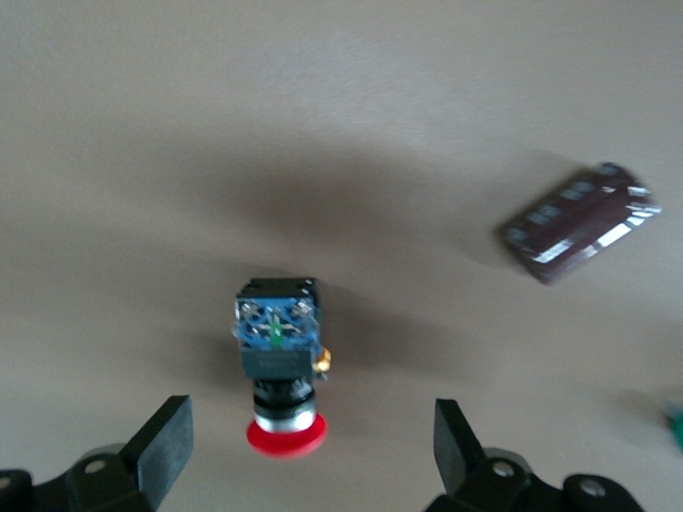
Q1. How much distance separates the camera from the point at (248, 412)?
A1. 22.1 cm

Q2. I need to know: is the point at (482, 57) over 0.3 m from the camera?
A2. no

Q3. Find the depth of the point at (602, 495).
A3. 9.3 cm

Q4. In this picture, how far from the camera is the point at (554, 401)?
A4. 21.6 cm

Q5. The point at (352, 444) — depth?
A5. 22.5 cm

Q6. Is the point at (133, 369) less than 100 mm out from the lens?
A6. no

